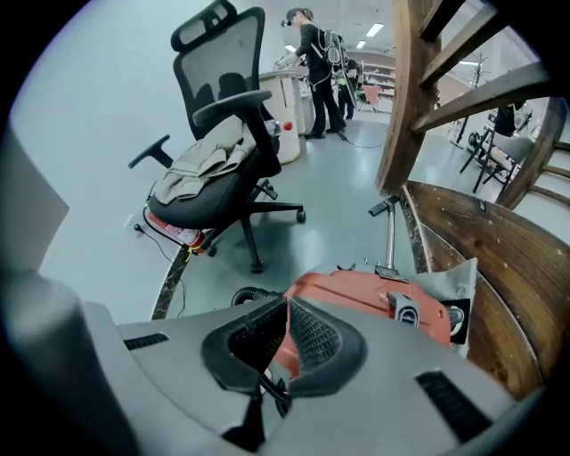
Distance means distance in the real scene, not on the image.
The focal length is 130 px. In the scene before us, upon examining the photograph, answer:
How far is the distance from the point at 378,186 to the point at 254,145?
2.846ft

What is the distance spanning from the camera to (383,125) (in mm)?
1635

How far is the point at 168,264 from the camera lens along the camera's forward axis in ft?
2.183

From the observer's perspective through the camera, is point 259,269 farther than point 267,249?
No

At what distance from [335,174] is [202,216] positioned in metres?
1.015

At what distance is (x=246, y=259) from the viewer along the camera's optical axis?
74.0 centimetres

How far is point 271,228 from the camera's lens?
32.66 inches

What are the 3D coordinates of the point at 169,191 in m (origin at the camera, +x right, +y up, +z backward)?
(-0.473, 0.154, -0.424)

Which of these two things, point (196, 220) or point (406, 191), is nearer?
point (196, 220)

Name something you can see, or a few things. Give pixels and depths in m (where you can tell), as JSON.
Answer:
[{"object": "office chair", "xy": [223, 198], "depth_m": 0.313}, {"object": "grey power switch", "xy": [406, 314]}]

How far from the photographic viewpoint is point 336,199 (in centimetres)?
86.5

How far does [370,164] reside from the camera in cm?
103.5

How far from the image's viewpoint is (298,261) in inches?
26.98

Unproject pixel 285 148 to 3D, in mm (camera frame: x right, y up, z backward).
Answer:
(-24, 722, -1087)

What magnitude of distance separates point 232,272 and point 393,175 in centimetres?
112.6

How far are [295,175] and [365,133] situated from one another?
4.531 ft

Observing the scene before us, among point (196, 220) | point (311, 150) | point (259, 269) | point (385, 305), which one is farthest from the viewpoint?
point (311, 150)

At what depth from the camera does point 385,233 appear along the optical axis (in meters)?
0.673
